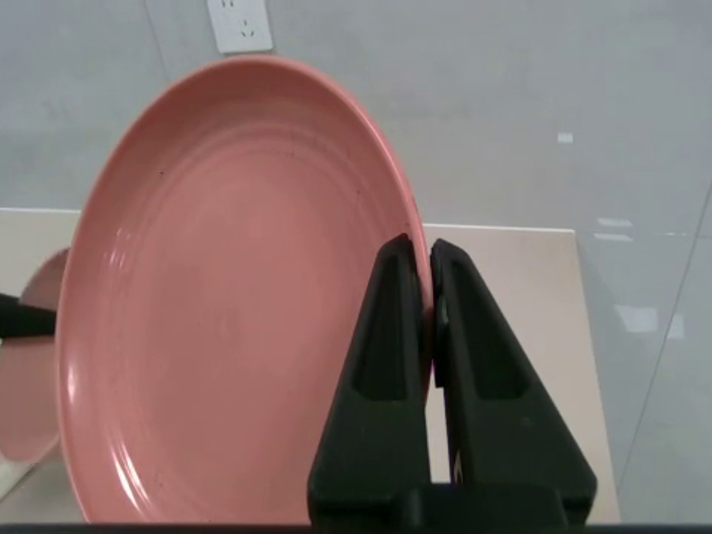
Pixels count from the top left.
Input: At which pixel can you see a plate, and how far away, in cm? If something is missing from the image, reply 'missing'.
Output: [238, 282], 17.5 centimeters
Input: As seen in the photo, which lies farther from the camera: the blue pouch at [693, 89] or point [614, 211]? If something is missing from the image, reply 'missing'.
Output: missing
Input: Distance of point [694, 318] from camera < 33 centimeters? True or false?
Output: False
